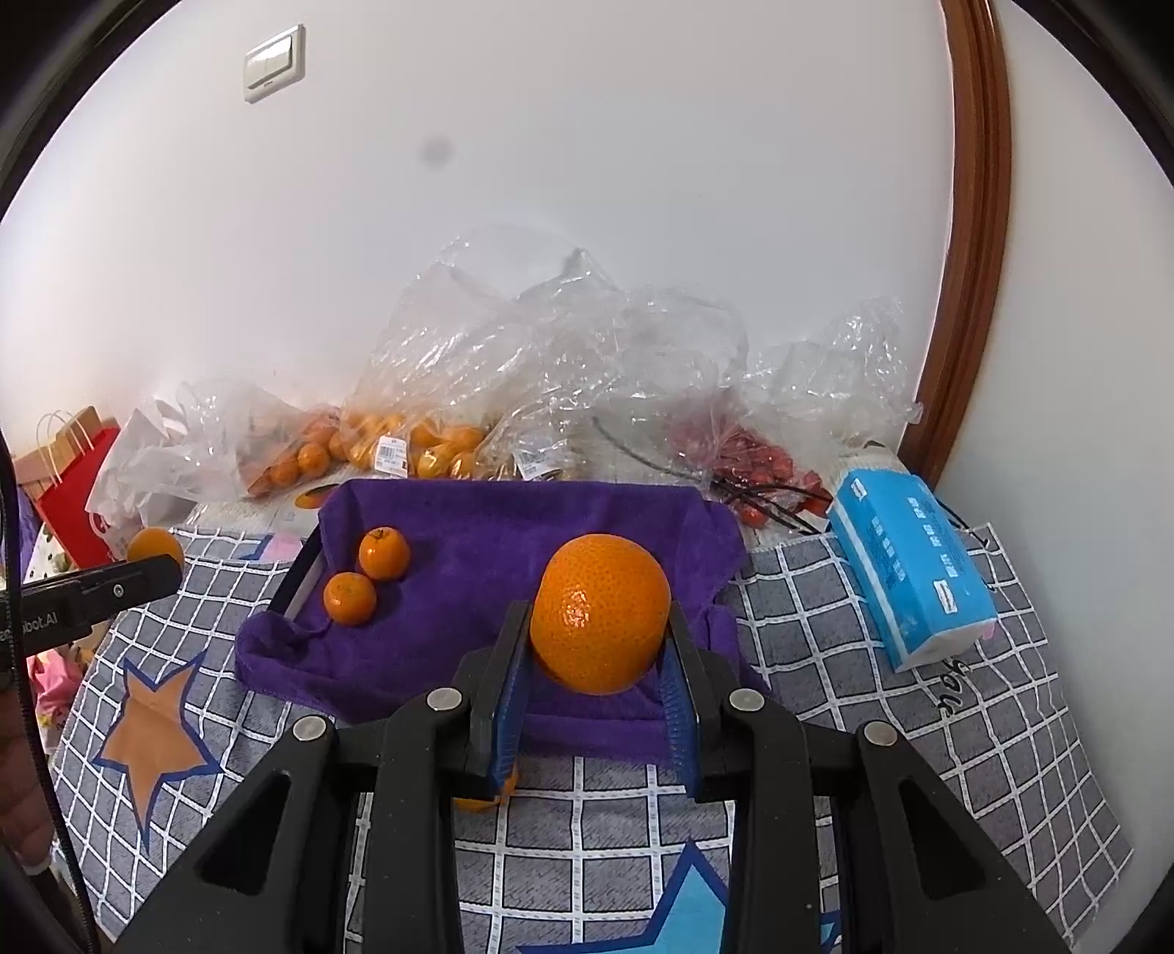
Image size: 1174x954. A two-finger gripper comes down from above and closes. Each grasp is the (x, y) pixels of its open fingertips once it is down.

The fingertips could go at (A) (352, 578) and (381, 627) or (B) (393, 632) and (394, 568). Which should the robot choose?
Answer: A

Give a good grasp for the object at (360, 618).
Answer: [[321, 613], [394, 597]]

